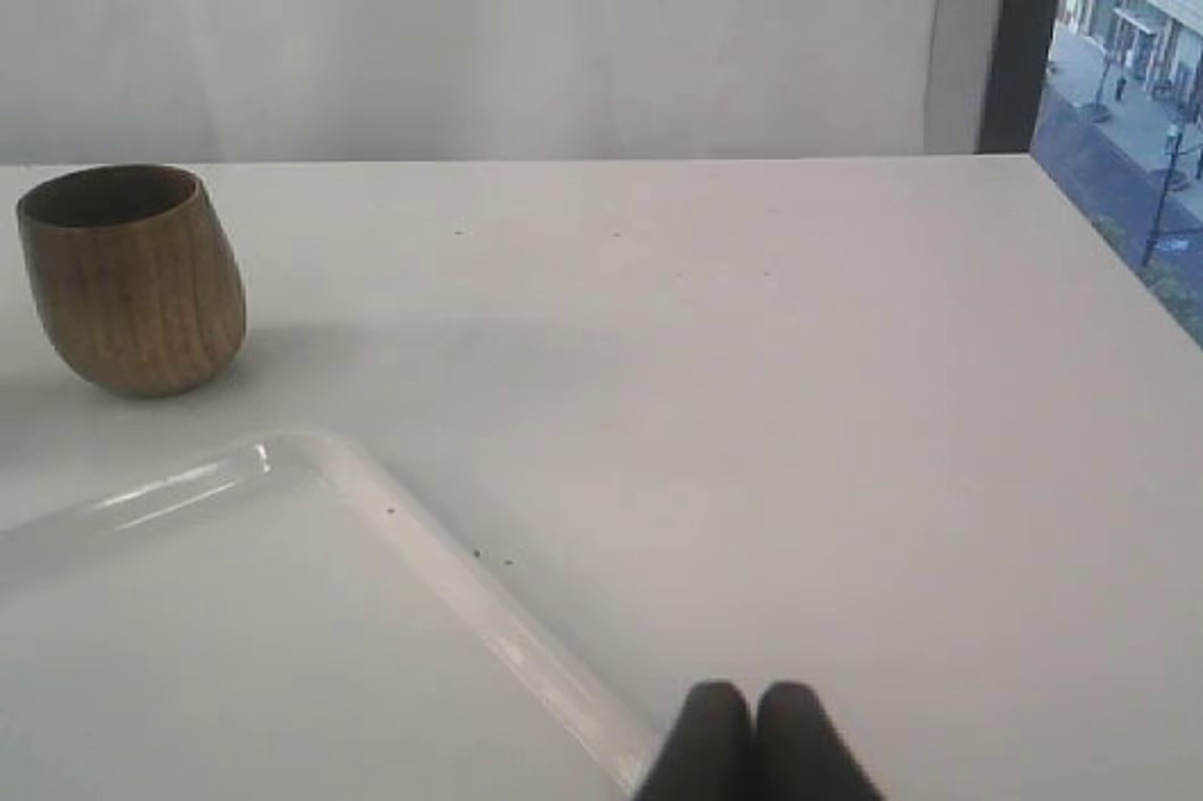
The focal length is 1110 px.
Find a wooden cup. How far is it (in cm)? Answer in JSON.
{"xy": [133, 276], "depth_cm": 42.1}
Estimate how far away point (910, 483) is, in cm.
41.7
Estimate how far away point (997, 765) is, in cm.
30.7
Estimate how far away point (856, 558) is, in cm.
38.0
